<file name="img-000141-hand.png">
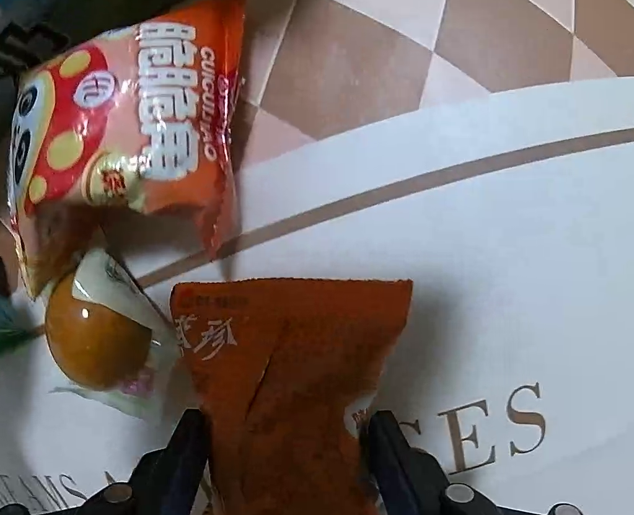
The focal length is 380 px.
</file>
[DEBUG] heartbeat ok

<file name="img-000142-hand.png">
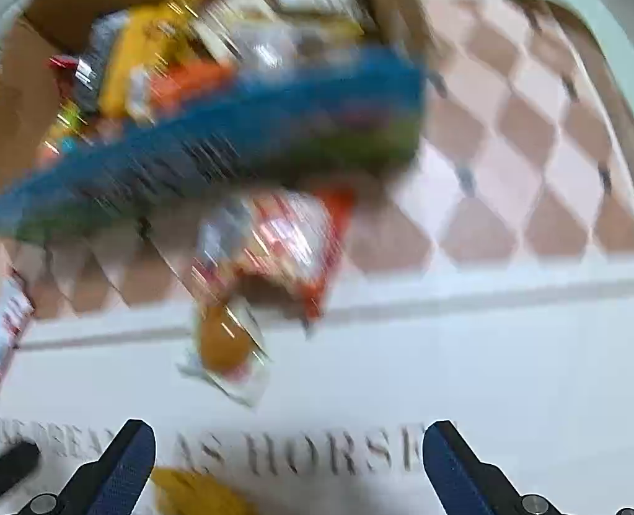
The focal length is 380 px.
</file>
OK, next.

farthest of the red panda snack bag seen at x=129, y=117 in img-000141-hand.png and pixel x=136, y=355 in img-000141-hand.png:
Pixel x=136, y=355 in img-000141-hand.png.
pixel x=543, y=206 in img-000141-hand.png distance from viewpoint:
4.0 inches.
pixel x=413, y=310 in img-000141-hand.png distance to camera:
4.4 inches.
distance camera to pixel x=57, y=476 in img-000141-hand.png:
5.4 inches.
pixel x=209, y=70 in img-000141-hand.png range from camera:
3.9 inches.
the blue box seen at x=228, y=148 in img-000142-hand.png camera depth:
8.1 inches.
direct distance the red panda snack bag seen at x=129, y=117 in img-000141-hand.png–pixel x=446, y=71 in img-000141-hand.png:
3.6 inches.
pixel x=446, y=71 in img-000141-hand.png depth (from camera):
4.1 inches.
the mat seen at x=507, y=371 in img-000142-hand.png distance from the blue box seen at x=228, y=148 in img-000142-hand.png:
8.3 inches.
